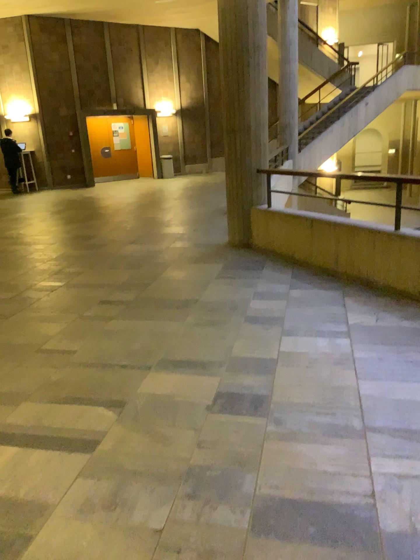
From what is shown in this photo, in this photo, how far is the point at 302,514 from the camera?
1704 mm

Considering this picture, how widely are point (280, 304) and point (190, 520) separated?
230cm

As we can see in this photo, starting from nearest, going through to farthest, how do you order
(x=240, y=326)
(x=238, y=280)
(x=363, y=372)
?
(x=363, y=372)
(x=240, y=326)
(x=238, y=280)

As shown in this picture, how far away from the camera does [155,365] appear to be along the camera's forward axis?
9.59 ft

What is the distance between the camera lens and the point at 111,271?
16.1 feet

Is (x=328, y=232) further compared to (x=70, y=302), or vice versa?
(x=328, y=232)

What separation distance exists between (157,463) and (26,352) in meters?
1.60

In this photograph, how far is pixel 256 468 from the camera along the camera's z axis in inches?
77.4

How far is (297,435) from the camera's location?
215 centimetres

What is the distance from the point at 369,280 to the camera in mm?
4090

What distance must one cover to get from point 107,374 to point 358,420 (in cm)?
148

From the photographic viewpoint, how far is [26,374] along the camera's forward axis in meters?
2.90

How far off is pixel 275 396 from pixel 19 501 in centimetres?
131

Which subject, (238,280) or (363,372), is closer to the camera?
(363,372)

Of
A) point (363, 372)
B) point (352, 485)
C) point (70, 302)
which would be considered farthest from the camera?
point (70, 302)

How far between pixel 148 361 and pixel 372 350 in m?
1.42

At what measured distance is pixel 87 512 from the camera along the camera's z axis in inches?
70.3

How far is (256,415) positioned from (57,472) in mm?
962

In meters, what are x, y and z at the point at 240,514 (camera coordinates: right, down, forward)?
(0.12, 0.89, 1.73)

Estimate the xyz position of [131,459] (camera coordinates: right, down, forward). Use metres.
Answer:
(-0.35, 0.82, 2.07)

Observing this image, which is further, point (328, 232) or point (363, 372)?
point (328, 232)

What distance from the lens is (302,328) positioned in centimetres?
332

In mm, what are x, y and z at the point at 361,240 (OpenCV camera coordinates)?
(1345, -294, 4121)
